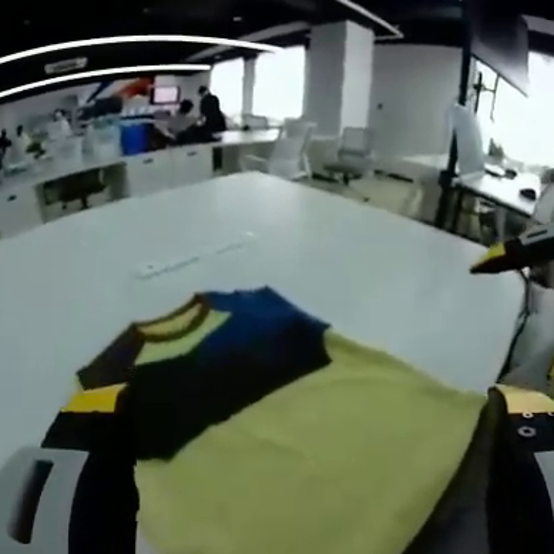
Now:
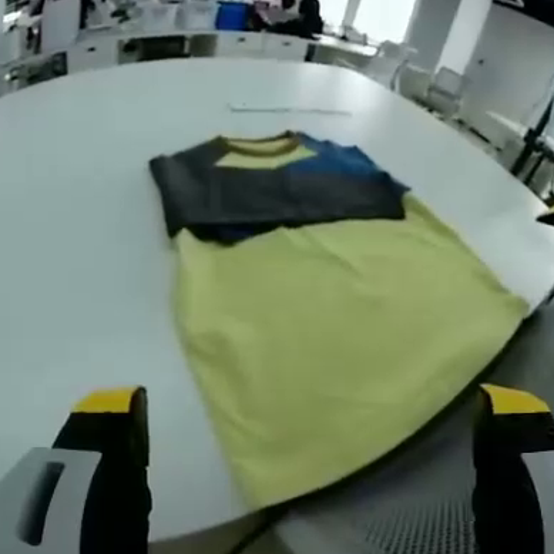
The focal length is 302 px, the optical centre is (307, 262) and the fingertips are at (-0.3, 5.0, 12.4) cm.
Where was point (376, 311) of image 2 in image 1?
[325, 485]
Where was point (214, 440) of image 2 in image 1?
out of view
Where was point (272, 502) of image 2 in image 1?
out of view
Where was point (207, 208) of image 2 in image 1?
[137, 427]
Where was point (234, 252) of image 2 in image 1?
[177, 464]
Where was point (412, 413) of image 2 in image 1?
out of view
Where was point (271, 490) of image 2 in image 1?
out of view
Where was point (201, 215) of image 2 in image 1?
[134, 437]
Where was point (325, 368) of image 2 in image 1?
[289, 552]
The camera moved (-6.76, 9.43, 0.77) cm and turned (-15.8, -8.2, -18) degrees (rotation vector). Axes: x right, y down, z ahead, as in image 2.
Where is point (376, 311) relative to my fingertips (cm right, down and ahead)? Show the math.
In image 1: (325, 485)
Lens distortion: too large to triangulate
Estimated depth ≈ 26.5 cm
Right of the camera ≈ 6.2 cm
Down from the camera ≈ 4.4 cm
Offset = (right, down, depth) - fingertips = (6.2, 4.4, 26.5) - (-0.3, 5.0, 12.4) = (6.5, -0.6, 14.1) cm
Between the fingers? no
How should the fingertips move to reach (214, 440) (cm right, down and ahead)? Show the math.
In image 1: out of view, so can't triangulate
Estimated depth ≈ 16.2 cm
Right of the camera ≈ -6.0 cm
Down from the camera ≈ 11.4 cm
Offset = (right, down, depth) - fingertips = (-6.0, 11.4, 16.2) - (-0.3, 5.0, 12.4) = (-5.7, 6.4, 3.8) cm
Between the fingers? no
